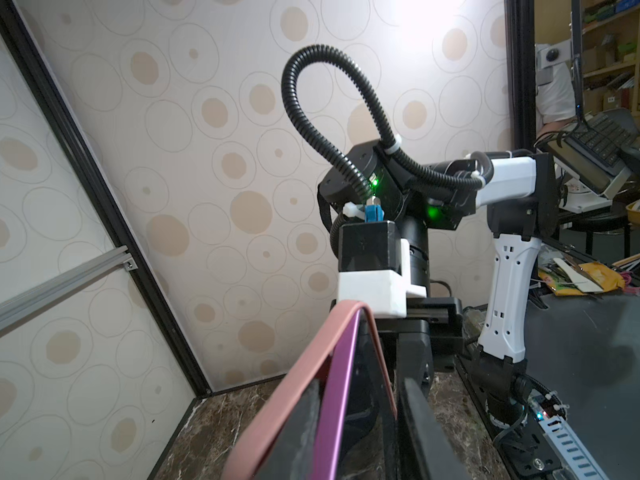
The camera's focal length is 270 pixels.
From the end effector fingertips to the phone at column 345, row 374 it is 1.4cm.
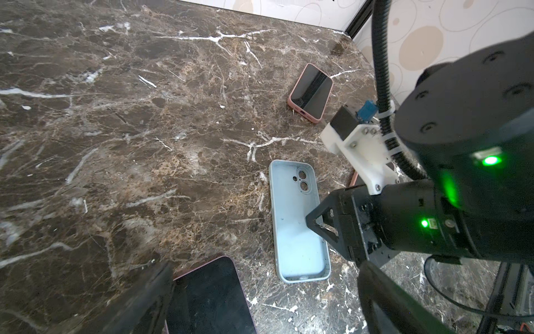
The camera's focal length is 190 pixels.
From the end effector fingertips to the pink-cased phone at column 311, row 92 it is 36.0cm.
